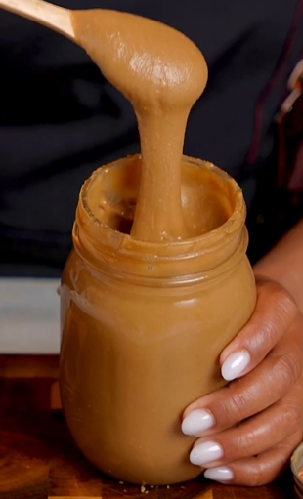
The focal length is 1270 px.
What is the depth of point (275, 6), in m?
0.677
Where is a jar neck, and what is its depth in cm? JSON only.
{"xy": [162, 255], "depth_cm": 52.2}
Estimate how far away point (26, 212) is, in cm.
71.3
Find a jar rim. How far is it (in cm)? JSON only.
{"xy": [162, 247], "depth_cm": 52.1}
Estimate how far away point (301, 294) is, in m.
0.650
